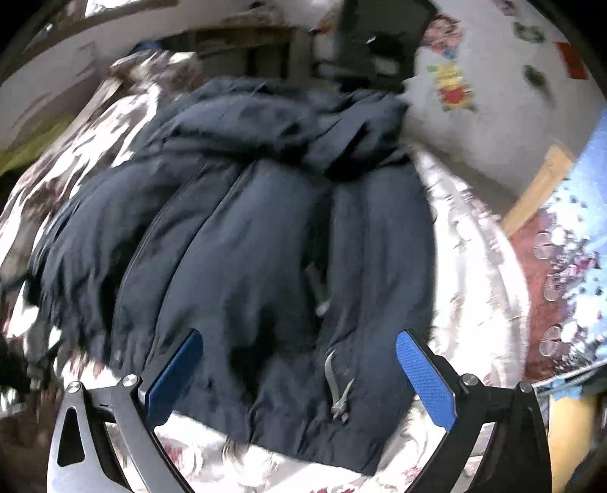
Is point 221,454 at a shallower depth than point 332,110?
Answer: yes
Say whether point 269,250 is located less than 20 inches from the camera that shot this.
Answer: yes
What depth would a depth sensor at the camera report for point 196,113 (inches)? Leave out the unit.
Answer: 9.7
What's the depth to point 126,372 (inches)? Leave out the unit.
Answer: 6.2
